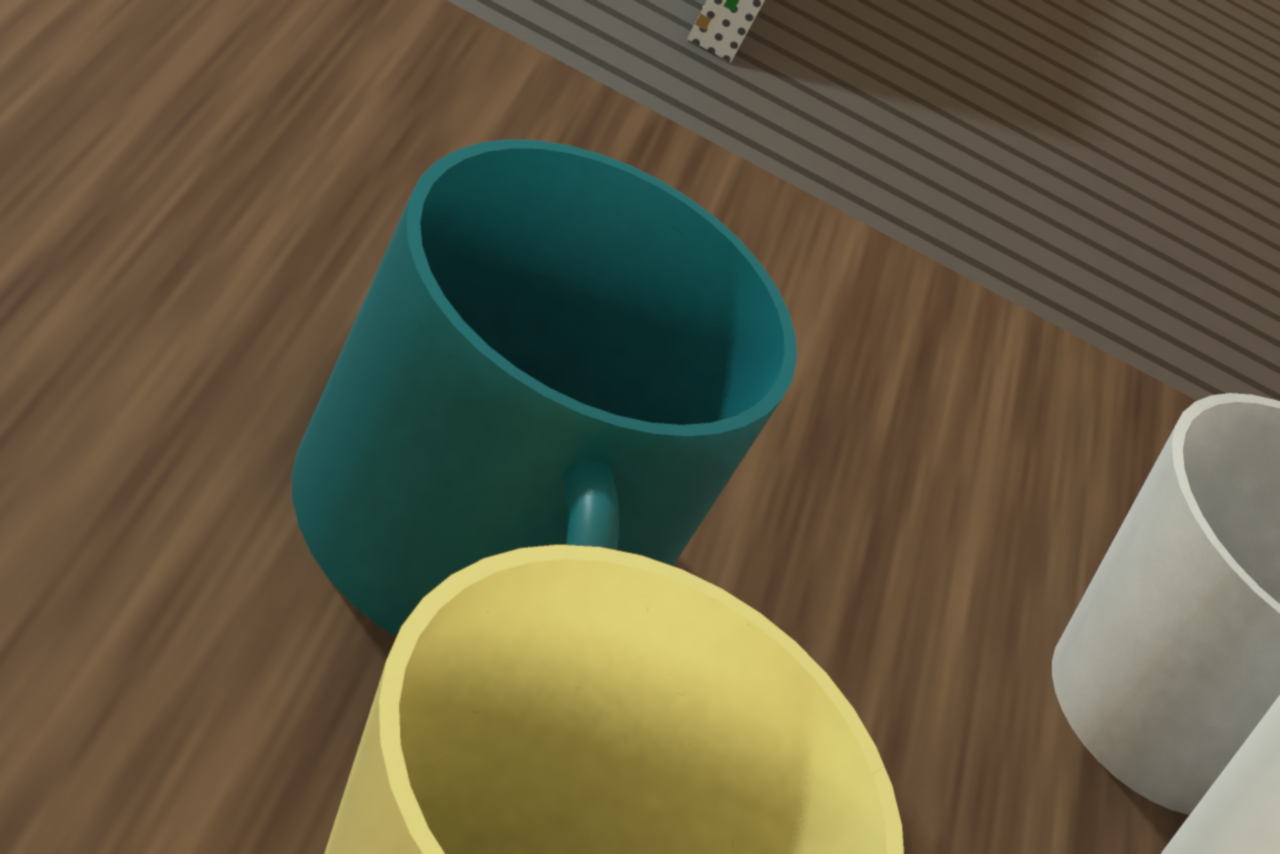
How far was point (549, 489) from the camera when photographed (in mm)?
403

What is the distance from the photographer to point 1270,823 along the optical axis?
1.297ft

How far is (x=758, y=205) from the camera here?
0.621 m

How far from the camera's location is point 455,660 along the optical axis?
32.5 cm

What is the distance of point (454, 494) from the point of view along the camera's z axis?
410mm

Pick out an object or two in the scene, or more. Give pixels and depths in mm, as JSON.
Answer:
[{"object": "mug", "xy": [573, 315], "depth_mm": 482}]

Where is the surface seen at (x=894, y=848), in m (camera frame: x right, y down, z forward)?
(0.039, 0.065, 0.310)

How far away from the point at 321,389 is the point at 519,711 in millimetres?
159

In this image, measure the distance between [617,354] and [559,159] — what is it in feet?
0.182

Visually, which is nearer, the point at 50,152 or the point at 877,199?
the point at 50,152

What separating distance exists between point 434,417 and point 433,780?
0.084 metres

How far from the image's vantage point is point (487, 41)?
62.2 cm

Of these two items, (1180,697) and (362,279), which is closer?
(1180,697)

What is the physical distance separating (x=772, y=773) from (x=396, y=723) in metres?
0.078

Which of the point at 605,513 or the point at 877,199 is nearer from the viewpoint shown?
the point at 605,513

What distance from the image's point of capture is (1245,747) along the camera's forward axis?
418 mm

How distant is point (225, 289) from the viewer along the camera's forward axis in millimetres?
493

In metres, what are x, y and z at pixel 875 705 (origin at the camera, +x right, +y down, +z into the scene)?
(0.057, 0.068, 0.486)
